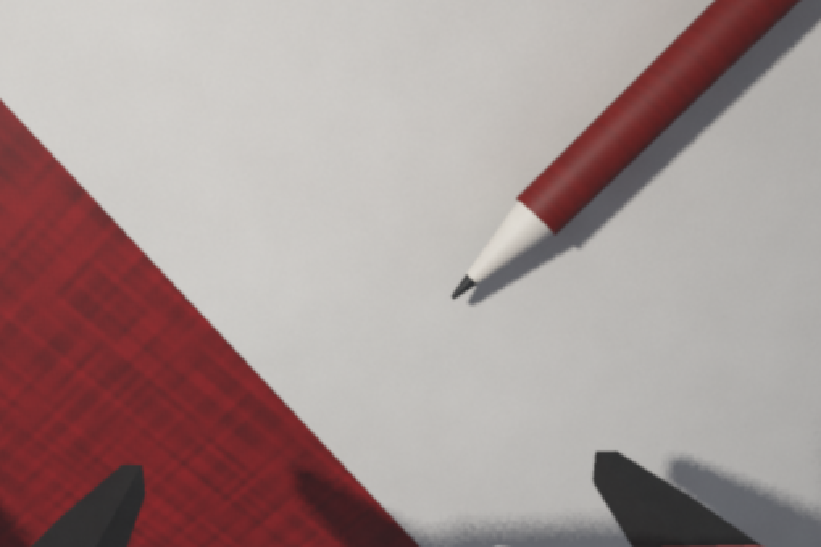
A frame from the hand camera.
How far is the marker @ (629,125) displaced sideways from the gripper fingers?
right: 2.4 in
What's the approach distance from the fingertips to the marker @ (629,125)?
roughly 1.0 in
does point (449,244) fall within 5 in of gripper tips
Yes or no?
yes
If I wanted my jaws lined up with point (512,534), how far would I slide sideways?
right: 2.0 in
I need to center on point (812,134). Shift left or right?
right
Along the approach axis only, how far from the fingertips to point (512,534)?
roughly 1.8 in
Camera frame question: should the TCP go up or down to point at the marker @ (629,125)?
up
